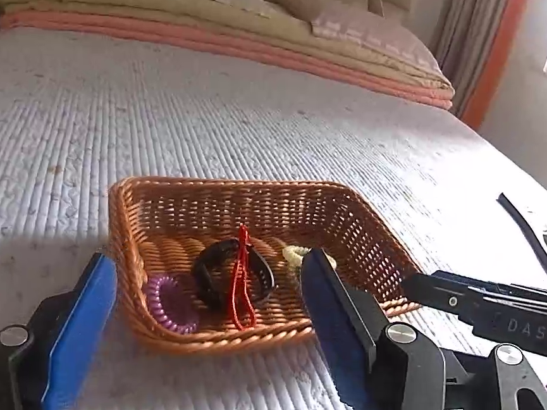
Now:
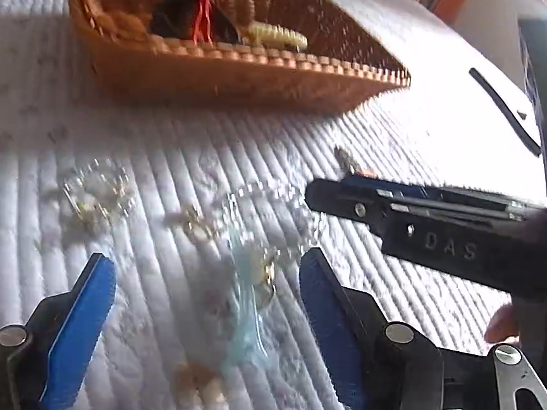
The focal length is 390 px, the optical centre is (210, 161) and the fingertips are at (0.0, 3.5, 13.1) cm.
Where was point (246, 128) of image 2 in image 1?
[276, 364]
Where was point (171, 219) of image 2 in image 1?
out of view
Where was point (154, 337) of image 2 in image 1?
out of view
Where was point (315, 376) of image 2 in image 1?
out of view
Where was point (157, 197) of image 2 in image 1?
out of view
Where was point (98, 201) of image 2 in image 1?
out of view
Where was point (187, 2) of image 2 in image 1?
[225, 252]
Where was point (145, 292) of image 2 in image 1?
out of view
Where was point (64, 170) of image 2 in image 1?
out of view
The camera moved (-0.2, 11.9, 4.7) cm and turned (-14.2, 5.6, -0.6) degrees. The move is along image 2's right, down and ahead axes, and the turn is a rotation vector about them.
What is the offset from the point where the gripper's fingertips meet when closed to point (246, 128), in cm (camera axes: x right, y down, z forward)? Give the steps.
Match in image 1: (276, 364)
Lens distortion: too large to triangulate
Depth by eye ≈ 28.1 cm
Right of the camera = (x - centre x) · depth / focal length = (246 - 210) · 28.1 / 390 = 2.6 cm
Down from the camera = (y - centre y) · depth / focal length = (128 - 161) · 28.1 / 390 = -2.4 cm
From the fingertips = (right, down, depth) - fingertips = (2.6, -2.4, 28.1) - (0.0, 3.5, 13.1) = (2.6, -5.9, 15.0) cm
Between the fingers? no
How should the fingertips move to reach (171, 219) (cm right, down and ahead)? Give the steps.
Match in image 1: out of view, so can't triangulate
Depth by eye ≈ 20.3 cm
Right of the camera = (x - centre x) · depth / focal length = (171 - 210) · 20.3 / 390 = -2.0 cm
Down from the camera = (y - centre y) · depth / focal length = (219 - 161) · 20.3 / 390 = 3.0 cm
From the fingertips = (right, down, depth) - fingertips = (-2.0, 3.0, 20.3) - (0.0, 3.5, 13.1) = (-2.0, -0.5, 7.2) cm
Between the fingers? no
